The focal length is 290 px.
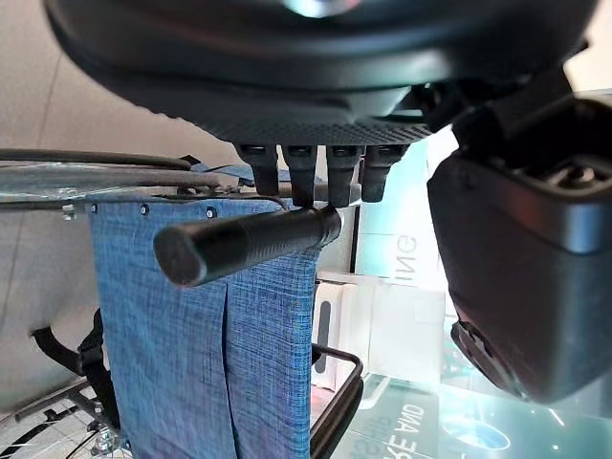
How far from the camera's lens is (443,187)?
0.070m

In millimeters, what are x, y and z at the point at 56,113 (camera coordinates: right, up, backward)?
(-603, 293, -659)

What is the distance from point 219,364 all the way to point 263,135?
29.9 centimetres

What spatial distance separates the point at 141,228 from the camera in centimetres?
34.3

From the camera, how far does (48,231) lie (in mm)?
664

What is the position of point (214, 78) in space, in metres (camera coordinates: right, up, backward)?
(-0.019, 0.030, -0.053)

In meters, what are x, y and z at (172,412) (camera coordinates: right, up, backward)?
(-0.188, -0.218, -0.371)

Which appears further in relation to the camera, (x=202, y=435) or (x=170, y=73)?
(x=202, y=435)

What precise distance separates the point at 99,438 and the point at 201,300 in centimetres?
57.9

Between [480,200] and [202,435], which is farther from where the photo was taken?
[202,435]

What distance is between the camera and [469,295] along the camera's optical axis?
7.6 centimetres

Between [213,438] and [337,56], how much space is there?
16.03 inches

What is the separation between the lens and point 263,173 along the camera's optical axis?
0.412 ft

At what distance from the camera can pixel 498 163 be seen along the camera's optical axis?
0.188 ft

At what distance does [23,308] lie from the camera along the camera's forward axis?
632 mm

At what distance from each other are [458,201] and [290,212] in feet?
0.304

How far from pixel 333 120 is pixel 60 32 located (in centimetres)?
4.8

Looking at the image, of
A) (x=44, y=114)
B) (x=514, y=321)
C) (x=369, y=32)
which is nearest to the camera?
(x=369, y=32)

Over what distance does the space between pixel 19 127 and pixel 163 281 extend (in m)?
0.596

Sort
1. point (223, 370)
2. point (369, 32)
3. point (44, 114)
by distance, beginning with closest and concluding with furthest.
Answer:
point (369, 32) → point (223, 370) → point (44, 114)

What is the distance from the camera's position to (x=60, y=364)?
0.698 meters

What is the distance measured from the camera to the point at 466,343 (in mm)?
88

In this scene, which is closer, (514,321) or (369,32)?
(369,32)
